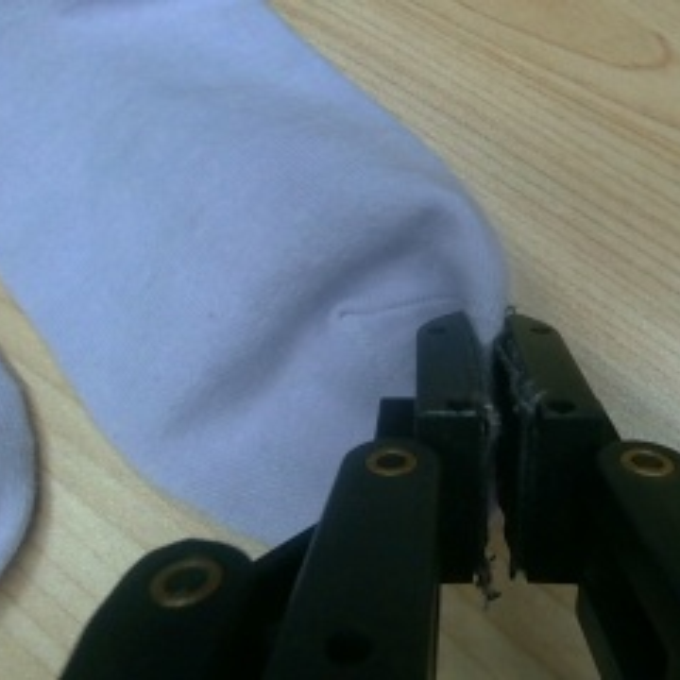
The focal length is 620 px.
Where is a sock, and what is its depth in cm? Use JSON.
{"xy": [228, 233], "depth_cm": 9.9}
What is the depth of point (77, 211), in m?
0.106
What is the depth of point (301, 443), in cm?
9.6
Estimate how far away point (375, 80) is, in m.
0.135
